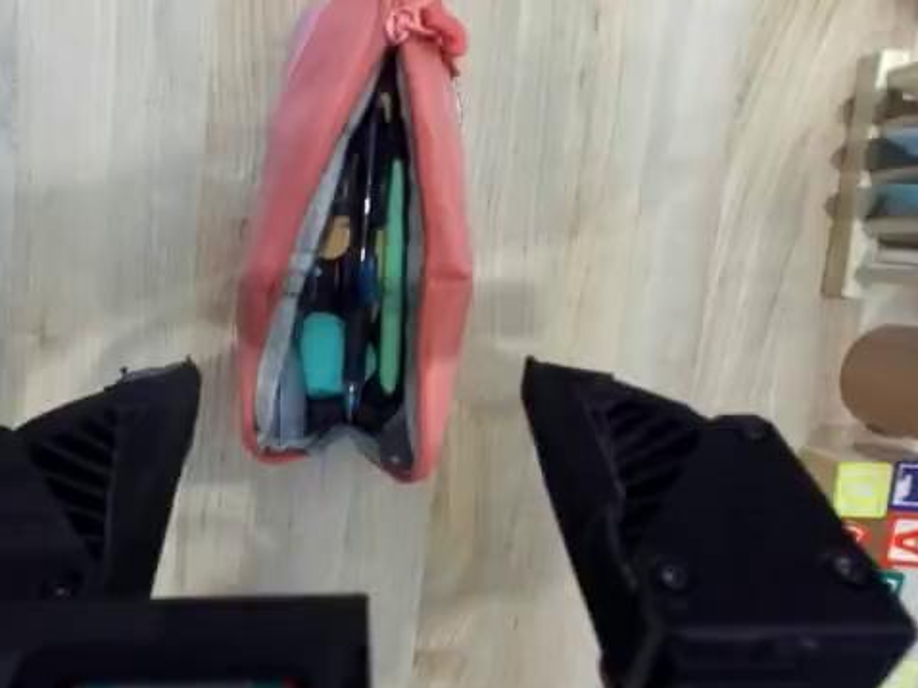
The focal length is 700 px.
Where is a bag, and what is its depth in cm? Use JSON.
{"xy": [356, 285], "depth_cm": 33.2}
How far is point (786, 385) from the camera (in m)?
0.391
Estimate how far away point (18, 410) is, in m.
0.364
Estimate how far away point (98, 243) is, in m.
0.356
